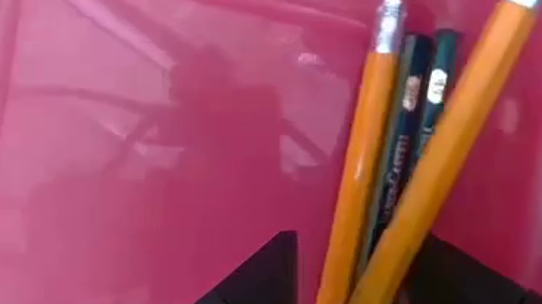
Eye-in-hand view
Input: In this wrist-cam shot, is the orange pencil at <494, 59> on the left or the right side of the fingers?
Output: My answer: right.
